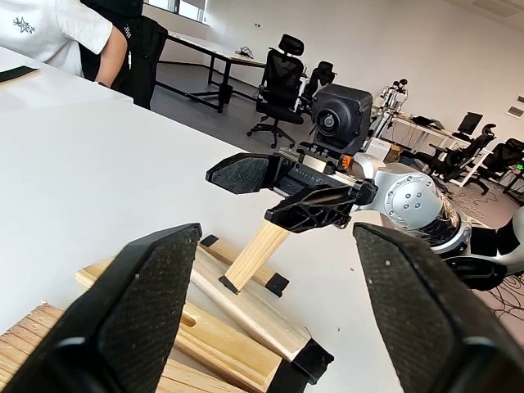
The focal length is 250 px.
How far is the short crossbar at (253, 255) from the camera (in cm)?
26.0
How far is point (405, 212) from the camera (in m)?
0.251
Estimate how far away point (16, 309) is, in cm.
21.8
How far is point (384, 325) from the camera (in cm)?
7.5
